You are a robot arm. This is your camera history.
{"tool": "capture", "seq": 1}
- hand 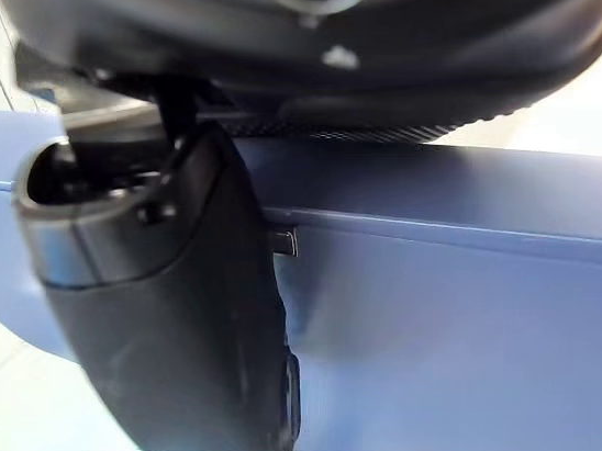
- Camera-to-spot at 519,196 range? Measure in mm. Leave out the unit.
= 72
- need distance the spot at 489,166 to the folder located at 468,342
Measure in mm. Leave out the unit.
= 45
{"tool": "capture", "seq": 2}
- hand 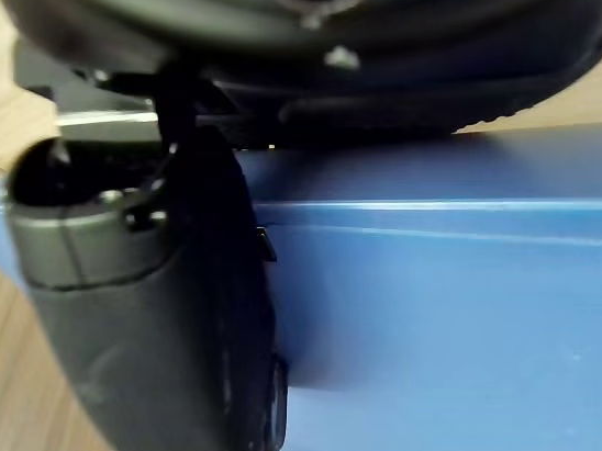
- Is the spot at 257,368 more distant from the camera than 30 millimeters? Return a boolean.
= True
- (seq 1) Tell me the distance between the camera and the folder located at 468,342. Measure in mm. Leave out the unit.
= 85
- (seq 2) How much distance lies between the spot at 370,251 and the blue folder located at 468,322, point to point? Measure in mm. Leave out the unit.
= 27
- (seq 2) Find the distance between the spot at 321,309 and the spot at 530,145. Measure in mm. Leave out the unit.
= 60
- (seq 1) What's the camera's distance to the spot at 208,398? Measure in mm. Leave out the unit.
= 67
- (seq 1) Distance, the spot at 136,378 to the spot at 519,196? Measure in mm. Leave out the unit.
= 87
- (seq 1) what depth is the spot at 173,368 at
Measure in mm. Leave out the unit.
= 61
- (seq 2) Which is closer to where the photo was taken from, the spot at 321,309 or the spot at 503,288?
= spot at 503,288
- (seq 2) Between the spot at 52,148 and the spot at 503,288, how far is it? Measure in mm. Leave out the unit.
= 82
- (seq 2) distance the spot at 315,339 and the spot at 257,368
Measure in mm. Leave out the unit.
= 25
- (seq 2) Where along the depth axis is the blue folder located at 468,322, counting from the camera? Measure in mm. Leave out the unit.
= 71
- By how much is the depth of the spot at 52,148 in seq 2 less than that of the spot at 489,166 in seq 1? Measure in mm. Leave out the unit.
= 30
